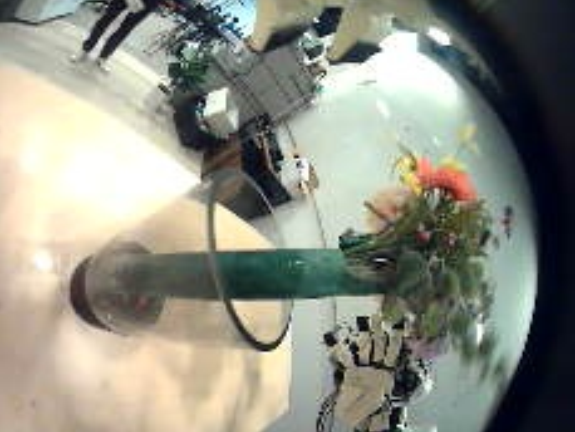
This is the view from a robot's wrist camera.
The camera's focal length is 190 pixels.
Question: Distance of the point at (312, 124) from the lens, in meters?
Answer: I'd estimate 2.051 meters.

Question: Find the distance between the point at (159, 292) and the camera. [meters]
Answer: Close to 0.066 meters.

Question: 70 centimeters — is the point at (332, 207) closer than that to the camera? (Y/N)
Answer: N.

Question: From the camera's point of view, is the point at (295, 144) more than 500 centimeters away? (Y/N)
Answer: N.

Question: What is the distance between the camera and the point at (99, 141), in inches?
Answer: I'd estimate 8.7 inches.

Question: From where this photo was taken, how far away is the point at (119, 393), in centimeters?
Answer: 11.5 centimeters.

